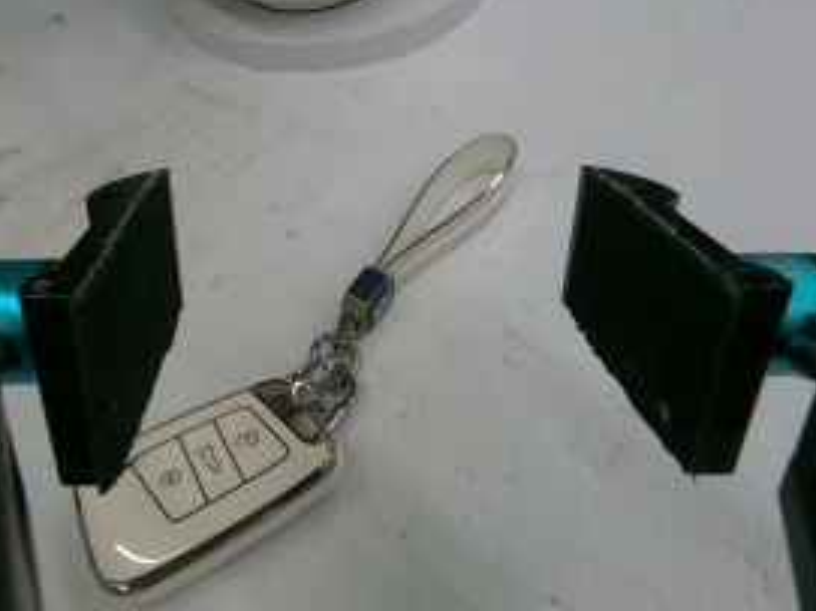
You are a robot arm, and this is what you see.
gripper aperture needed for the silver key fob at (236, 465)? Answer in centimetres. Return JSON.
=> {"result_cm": 3.8}
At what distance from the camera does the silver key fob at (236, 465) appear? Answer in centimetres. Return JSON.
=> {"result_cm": 16.6}
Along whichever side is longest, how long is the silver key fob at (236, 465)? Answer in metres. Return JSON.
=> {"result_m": 0.062}
